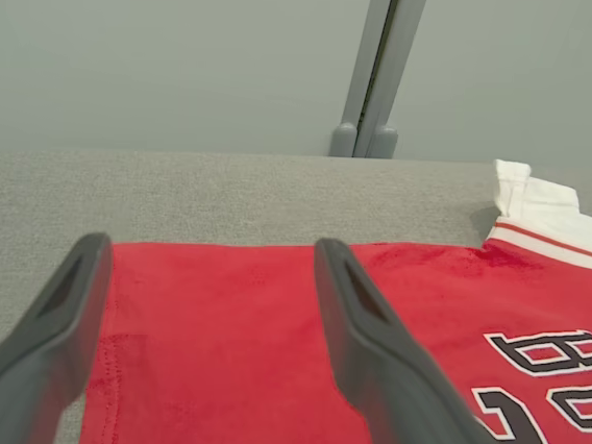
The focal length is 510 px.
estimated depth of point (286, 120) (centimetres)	86.5
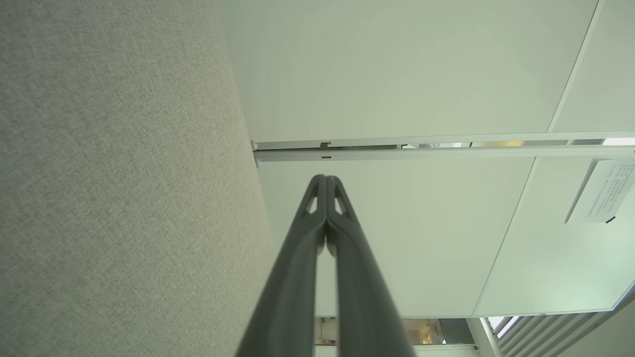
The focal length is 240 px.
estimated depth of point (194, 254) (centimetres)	26.1
